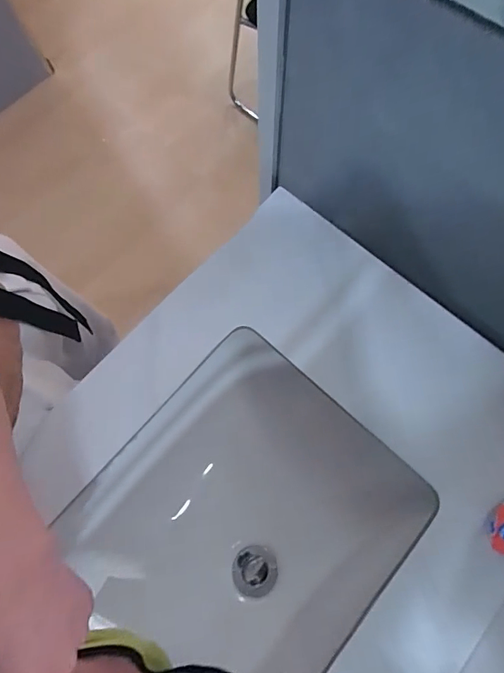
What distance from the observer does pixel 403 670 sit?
437mm

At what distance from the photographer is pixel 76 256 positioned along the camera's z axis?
1.512m

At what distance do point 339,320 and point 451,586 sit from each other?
0.974 feet

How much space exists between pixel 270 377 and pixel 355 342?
0.403 feet

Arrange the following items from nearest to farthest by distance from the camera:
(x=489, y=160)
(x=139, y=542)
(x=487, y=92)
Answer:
(x=487, y=92), (x=489, y=160), (x=139, y=542)

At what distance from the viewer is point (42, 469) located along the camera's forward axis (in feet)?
1.796

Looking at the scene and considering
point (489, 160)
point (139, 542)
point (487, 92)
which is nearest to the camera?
point (487, 92)

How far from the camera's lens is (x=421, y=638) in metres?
0.442

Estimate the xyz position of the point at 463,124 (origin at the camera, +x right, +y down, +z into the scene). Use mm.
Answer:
(242, -243, 457)

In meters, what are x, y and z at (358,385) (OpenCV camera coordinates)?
(0.127, 0.056, 0.506)

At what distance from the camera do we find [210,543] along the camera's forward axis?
0.588 meters

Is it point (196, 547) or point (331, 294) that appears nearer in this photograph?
point (331, 294)

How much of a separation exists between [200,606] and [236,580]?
0.053m

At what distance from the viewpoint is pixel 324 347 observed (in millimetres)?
515

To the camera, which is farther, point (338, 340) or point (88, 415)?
point (88, 415)

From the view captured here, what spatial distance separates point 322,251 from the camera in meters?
0.517

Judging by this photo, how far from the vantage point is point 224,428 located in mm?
585

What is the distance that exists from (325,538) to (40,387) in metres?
0.406

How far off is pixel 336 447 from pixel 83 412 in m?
0.340

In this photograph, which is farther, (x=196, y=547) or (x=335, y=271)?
(x=196, y=547)

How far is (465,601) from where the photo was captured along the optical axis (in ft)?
1.480

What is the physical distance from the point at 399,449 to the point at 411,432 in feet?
0.079

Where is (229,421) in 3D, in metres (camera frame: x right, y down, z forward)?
(-0.030, 0.114, 0.584)
